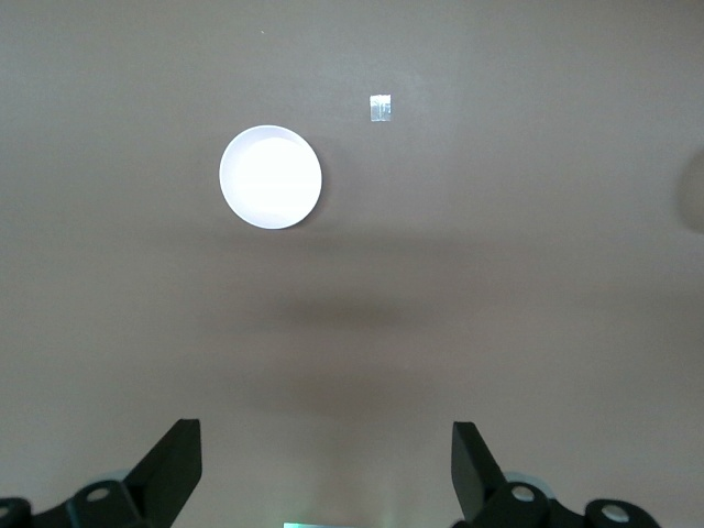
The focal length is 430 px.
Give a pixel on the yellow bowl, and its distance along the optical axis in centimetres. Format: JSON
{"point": null, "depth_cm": null}
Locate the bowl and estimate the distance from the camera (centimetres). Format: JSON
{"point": [272, 177], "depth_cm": 53.9}
